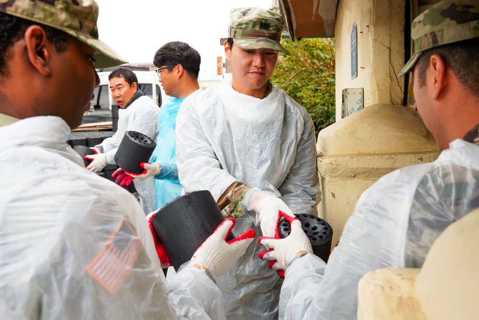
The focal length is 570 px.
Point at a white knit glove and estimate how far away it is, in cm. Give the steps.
Location: (222, 249)
Edges: (198, 266), (251, 229)
Span in the image = sqrt((251 - 198)^2 + (266 - 229)^2) = 65 px
Actual span: about 17.9 cm
Distance = focal length * actual span / span in the image = 570 * 17.9 / 65 = 157.0 cm
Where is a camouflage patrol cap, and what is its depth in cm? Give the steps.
Location: (256, 29)
Edges: (229, 21), (280, 35)
Span in the image = sqrt((280 - 229)^2 + (35 - 21)^2) = 53 px
Actual span: about 18.2 cm
Distance = focal length * actual span / span in the image = 570 * 18.2 / 53 = 195.7 cm
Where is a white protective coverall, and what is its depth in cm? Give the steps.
Location: (143, 125)
Edges: (134, 100), (145, 212)
Span in the image = sqrt((145 - 134)^2 + (212 - 100)^2) = 113 px
Actual span: about 62.0 cm
Distance = focal length * actual span / span in the image = 570 * 62.0 / 113 = 312.7 cm
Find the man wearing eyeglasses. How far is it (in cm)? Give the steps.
Location: (179, 89)
Edges: (164, 266), (183, 43)
Span in the image = sqrt((183 - 164)^2 + (266 - 43)^2) = 224 px
Actual span: about 107.3 cm
Distance = focal length * actual span / span in the image = 570 * 107.3 / 224 = 273.0 cm
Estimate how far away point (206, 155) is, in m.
1.939
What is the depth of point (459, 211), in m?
1.241
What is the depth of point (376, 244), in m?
1.285
